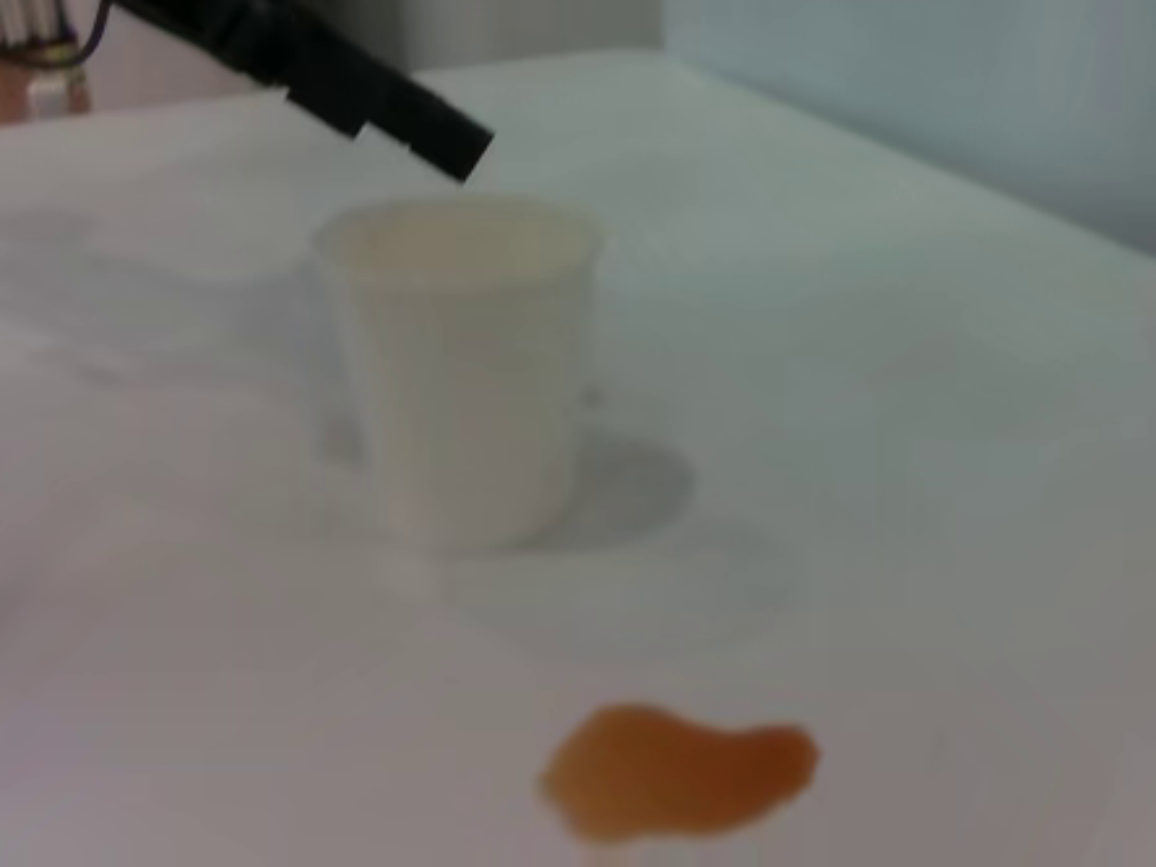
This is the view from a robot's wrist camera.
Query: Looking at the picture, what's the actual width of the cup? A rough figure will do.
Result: Roughly 6 cm
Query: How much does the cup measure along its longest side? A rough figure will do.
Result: Roughly 10 cm
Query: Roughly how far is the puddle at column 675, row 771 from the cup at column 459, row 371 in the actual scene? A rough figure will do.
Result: Roughly 11 cm
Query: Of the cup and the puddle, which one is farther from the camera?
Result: The cup
